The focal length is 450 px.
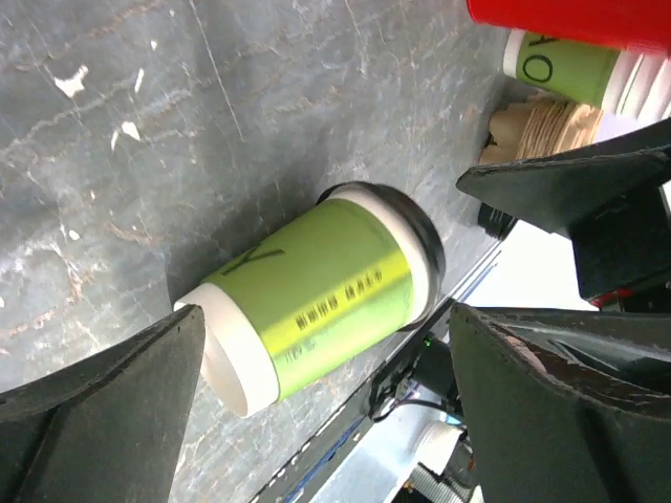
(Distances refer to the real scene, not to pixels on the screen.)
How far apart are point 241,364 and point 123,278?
0.198ft

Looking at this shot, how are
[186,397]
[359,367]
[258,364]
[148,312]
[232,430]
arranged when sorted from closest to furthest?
1. [186,397]
2. [258,364]
3. [148,312]
4. [232,430]
5. [359,367]

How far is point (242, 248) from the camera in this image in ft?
0.778

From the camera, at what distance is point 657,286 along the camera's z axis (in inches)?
8.07

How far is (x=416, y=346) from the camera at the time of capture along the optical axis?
566 millimetres

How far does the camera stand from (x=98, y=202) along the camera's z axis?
161 millimetres

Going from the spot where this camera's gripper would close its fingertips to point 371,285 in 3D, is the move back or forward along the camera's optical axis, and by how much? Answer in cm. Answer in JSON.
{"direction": "forward", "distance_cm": 5.7}

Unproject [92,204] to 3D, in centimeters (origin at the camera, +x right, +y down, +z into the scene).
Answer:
(-8.7, -1.7, 16.0)

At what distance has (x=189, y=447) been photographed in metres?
0.272

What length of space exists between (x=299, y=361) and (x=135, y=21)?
139 mm

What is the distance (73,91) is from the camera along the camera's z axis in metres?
0.140

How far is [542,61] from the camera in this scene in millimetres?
403

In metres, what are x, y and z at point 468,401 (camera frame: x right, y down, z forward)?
(0.037, 0.042, 0.126)

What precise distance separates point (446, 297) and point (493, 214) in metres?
0.131

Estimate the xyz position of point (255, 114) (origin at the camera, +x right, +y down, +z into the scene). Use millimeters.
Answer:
(-36, -62, 205)

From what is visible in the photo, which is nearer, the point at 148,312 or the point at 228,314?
the point at 228,314

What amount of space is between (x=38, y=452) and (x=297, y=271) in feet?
0.447

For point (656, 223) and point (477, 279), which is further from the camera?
point (477, 279)

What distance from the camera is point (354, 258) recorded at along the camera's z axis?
0.672ft

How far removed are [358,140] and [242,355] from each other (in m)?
0.161

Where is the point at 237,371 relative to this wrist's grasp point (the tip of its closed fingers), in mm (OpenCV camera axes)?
(-35, 28, 28)

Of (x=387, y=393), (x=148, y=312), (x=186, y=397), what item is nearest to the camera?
(x=186, y=397)

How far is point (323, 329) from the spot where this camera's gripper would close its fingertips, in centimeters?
4.8

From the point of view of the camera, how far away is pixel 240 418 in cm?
30.8

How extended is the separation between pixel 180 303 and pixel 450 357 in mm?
432

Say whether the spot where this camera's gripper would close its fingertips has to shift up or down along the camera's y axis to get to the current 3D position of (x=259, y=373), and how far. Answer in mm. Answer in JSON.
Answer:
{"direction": "down", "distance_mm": 30}

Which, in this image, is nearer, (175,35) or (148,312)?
(175,35)
